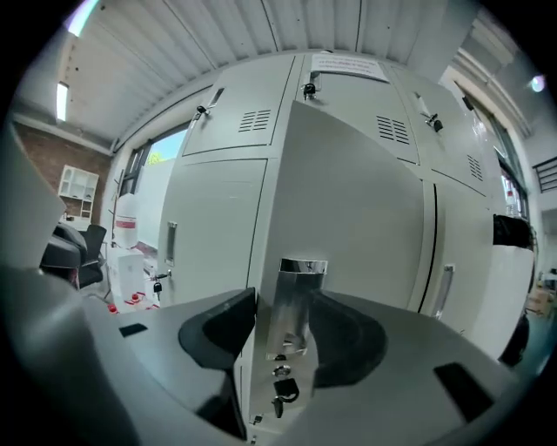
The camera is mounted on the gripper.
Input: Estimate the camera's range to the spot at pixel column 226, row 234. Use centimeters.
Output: It's roughly 23.6 cm from the lens.
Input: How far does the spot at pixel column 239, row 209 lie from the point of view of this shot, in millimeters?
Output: Roughly 234 mm from the viewpoint.
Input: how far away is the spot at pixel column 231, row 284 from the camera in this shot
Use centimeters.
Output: Maybe 22.6 cm.
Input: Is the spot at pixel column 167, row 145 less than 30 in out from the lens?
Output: no
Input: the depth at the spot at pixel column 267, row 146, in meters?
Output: Close to 0.233 m.
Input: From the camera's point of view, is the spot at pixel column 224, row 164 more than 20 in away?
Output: no
